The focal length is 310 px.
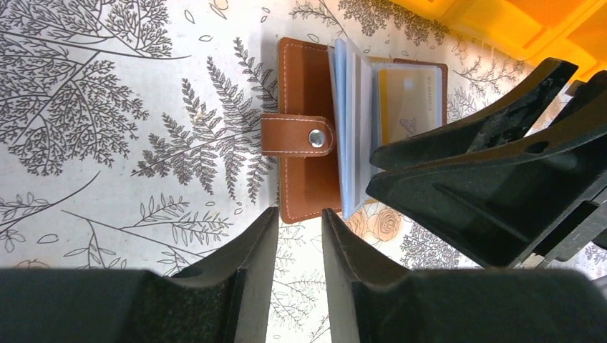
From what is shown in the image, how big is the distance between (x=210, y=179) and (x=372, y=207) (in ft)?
0.398

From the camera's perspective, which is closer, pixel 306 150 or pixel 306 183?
pixel 306 150

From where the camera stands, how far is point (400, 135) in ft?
0.723

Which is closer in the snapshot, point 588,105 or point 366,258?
point 366,258

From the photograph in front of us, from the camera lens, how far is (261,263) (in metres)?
0.093

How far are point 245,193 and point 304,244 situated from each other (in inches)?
2.14

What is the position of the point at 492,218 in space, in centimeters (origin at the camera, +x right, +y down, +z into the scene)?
(9.2, 2.1, 14.9)

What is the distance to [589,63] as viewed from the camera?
304mm

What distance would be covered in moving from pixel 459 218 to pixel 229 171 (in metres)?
0.127

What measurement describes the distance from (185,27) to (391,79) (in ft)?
0.437

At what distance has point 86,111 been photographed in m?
0.137

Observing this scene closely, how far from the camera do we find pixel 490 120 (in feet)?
0.608

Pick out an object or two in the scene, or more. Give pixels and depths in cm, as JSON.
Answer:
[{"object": "brown leather card holder", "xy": [303, 107], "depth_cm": 17.4}]

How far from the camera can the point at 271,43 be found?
0.178 metres

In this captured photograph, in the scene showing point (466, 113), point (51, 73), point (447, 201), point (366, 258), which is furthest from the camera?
point (466, 113)

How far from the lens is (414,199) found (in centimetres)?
16.5

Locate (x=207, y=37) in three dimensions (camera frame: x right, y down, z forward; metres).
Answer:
(-0.051, -0.072, 0.160)

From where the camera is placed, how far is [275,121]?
156mm
